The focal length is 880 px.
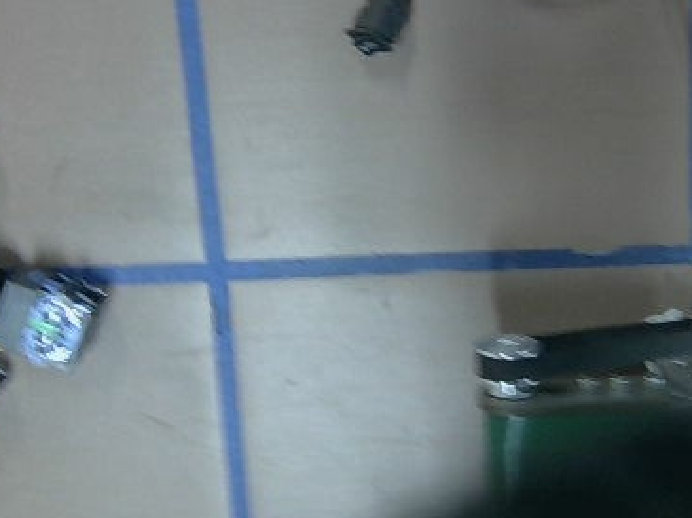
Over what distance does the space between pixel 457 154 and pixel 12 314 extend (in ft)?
0.720

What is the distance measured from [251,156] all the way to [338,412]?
5.33 inches

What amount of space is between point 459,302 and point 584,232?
7.0cm

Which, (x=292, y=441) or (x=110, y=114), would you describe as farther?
(x=292, y=441)

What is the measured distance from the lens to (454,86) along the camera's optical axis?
409 millimetres

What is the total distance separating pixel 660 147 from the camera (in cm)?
40.7

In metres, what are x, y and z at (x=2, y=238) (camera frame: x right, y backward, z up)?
(-0.166, -0.448, 0.011)

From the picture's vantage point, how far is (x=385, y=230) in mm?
427

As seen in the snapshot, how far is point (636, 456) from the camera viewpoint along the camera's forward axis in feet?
0.469

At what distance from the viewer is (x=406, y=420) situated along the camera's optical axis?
448 millimetres

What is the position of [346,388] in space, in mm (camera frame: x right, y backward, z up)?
(0, -447, -65)

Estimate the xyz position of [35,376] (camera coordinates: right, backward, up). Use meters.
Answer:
(-0.155, -0.462, -0.059)

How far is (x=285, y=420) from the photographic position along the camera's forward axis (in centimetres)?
45.3

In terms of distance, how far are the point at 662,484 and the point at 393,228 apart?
293 millimetres

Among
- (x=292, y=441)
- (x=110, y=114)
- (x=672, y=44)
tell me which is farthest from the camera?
(x=292, y=441)

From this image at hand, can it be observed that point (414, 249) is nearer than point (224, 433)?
Yes

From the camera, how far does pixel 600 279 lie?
42.3 cm

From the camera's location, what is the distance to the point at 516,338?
1.233 ft

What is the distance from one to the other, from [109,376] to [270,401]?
8.1 centimetres

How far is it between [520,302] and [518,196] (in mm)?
53

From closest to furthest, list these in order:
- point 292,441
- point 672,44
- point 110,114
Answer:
point 672,44, point 110,114, point 292,441

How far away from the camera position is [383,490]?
0.457m

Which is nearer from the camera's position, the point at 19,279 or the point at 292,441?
the point at 19,279
